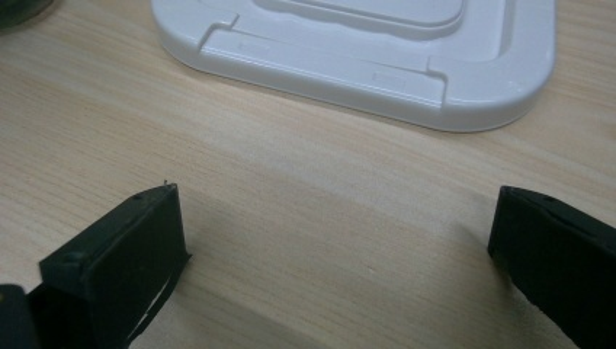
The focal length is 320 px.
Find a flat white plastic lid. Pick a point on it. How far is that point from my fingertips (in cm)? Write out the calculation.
Where the fingertips would meet: pixel (332, 192), depth ≈ 11.2 cm
Flat white plastic lid: pixel (363, 66), depth ≈ 11.7 cm
Forward = object depth - fingertip depth = 11.7 - 11.2 = 0.5 cm
Right of the fingertips ≈ 1.2 cm
Down from the fingertips ≈ -4.7 cm
Straight-line distance = sqrt(forward^2 + right^2 + down^2) = sqrt(0.5^2 + 1.2^2 + (-4.7)^2) = 4.9 cm
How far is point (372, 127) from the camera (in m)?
0.118
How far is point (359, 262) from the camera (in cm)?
9.5
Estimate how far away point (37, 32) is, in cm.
14.3
